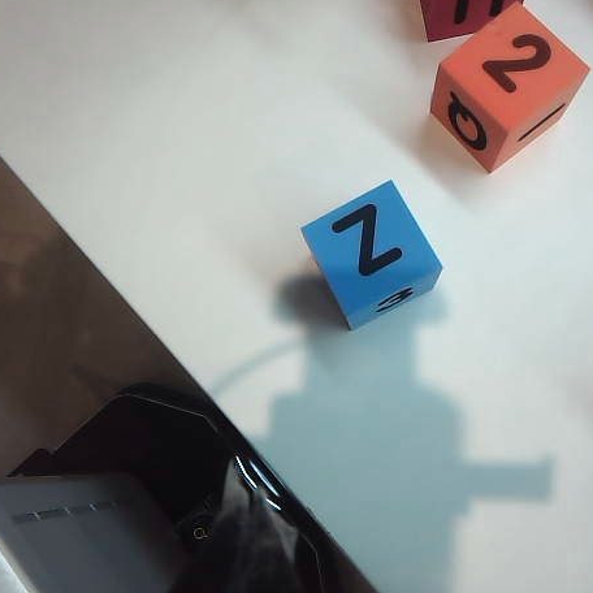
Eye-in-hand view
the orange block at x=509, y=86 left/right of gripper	Right.
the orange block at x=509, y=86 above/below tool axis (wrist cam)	Up: 1.2 cm.
